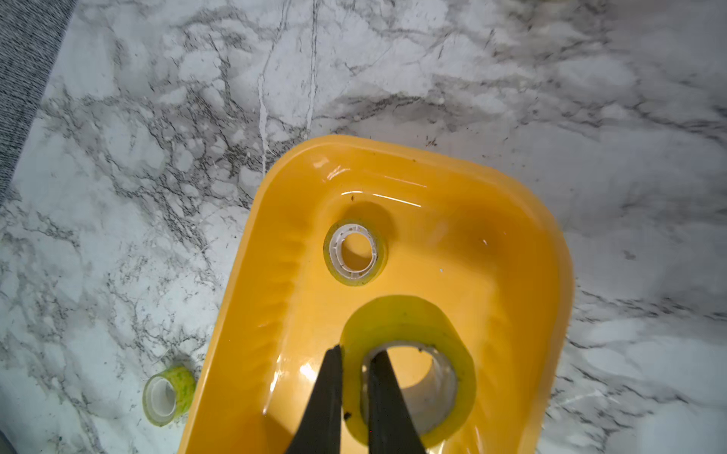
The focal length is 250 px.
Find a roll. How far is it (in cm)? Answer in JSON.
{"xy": [167, 396], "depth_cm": 23.4}
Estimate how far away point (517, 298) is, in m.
0.138
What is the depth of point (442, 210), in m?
0.174
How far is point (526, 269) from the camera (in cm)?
13.2
